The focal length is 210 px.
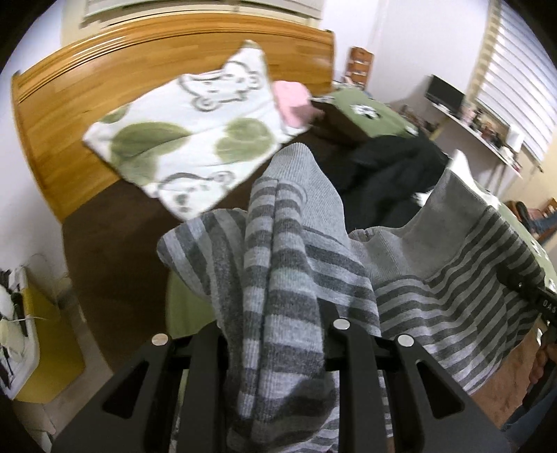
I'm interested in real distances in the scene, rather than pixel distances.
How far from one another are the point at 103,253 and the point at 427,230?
1.855 feet

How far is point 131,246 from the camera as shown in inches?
14.67

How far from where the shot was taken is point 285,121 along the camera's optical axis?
0.762 metres

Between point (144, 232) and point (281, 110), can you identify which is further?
point (281, 110)

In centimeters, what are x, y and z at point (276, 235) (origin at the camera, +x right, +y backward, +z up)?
(-0.1, -9.7, -0.3)

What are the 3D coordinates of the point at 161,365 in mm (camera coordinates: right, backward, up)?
(-39, -52, -44)

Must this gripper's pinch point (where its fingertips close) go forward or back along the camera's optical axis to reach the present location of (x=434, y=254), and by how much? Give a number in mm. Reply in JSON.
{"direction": "forward", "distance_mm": 51}

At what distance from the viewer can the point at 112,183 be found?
1.556 ft

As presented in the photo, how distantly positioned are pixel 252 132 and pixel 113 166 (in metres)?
0.449

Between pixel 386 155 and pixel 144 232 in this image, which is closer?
pixel 144 232

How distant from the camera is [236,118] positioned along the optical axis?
1.985ft

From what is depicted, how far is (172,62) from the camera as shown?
1.391ft

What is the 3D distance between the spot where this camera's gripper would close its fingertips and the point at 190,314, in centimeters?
20.9

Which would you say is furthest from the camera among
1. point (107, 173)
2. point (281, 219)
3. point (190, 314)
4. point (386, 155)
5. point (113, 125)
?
point (386, 155)

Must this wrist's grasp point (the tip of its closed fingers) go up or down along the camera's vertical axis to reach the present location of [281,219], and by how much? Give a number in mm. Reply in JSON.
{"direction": "up", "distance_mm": 40}

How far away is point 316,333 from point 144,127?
58.4cm

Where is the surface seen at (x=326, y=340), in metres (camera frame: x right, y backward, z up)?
(0.018, -0.071, -0.042)

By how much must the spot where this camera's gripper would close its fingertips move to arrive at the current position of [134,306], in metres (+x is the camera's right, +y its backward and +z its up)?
(-0.258, -0.170, -0.101)

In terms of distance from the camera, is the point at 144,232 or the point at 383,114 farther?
the point at 383,114

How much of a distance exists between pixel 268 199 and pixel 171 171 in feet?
1.565

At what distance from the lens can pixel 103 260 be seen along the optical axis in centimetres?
33.6

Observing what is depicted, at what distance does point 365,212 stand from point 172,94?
1.935 feet

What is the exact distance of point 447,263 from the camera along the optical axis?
177 millimetres

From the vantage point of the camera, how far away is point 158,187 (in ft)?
1.554

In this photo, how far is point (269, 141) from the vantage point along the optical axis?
0.687 m

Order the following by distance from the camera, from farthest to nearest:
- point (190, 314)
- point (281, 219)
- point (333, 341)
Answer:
point (190, 314)
point (281, 219)
point (333, 341)

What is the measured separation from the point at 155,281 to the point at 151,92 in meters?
0.487
